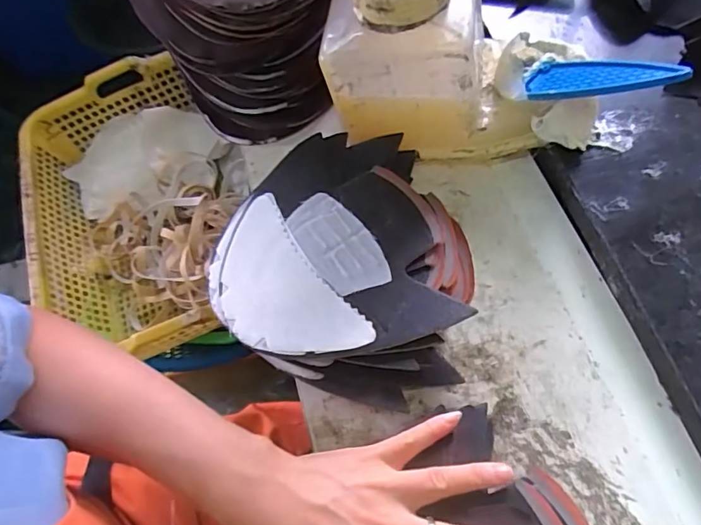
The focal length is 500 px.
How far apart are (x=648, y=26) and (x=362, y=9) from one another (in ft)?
1.042

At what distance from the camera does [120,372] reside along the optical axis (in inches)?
12.87

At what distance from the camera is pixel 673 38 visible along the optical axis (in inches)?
18.90

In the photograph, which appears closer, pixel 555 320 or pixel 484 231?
pixel 555 320

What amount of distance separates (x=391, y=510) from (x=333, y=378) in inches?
3.92

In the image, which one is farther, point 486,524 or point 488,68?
point 488,68

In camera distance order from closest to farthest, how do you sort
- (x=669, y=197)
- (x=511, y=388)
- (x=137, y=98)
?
1. (x=511, y=388)
2. (x=669, y=197)
3. (x=137, y=98)

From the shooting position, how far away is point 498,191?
1.486ft

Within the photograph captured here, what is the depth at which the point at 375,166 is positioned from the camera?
421 mm

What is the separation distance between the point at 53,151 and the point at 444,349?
2.667 ft

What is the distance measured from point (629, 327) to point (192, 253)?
52.8cm

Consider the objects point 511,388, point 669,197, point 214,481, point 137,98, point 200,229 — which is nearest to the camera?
point 214,481

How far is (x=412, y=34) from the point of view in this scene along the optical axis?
362mm

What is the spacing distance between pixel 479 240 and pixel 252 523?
10.89 inches

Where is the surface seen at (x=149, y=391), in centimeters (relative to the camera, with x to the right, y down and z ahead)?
(-12.8, 8.3, 32.2)

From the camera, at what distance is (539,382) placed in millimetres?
368

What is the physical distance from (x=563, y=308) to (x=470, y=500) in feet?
0.549

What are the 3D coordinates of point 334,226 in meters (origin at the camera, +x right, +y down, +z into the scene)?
(-0.013, -0.028, 0.392)

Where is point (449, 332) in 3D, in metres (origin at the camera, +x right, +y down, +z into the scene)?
(0.078, 0.055, 0.392)

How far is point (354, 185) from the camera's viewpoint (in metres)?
0.414

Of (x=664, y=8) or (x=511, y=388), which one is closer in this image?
(x=511, y=388)

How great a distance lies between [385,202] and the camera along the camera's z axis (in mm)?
407

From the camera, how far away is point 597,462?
34.1 cm
